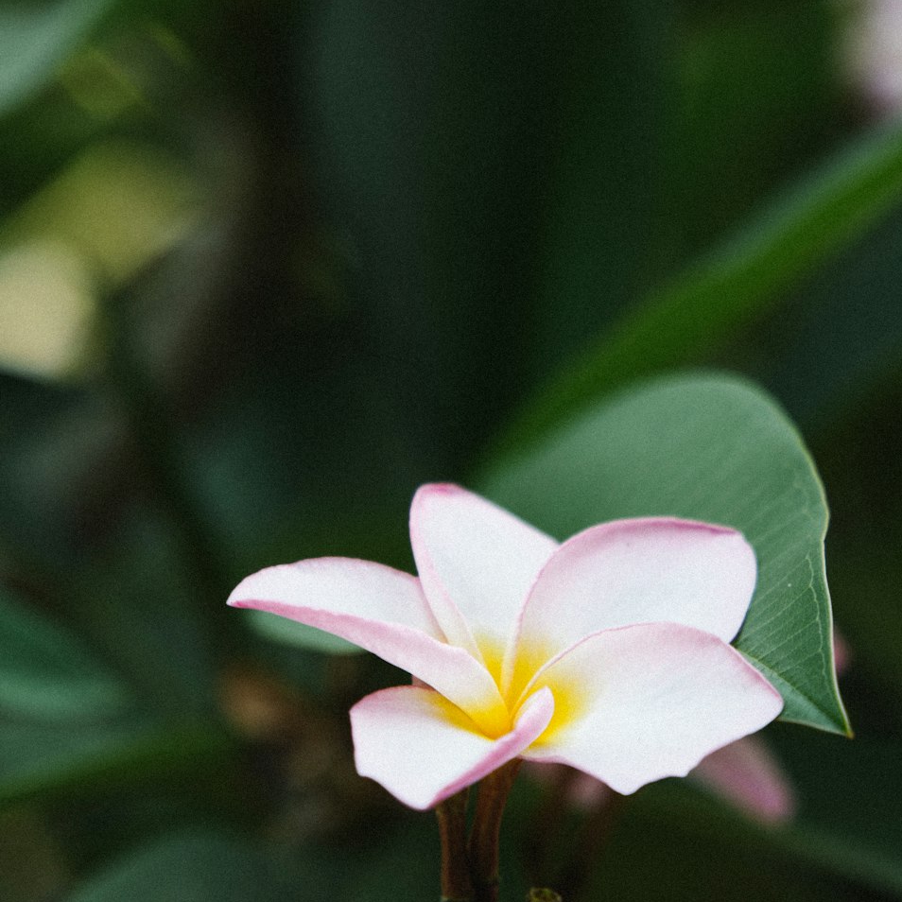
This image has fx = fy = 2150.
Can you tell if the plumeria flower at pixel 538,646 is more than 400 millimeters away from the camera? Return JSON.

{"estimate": false}

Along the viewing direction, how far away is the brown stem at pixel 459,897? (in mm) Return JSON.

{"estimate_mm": 273}

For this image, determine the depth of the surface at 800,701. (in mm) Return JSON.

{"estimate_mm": 257}

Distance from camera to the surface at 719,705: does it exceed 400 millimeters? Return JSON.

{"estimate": false}

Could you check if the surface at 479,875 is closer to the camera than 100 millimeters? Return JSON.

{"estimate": false}

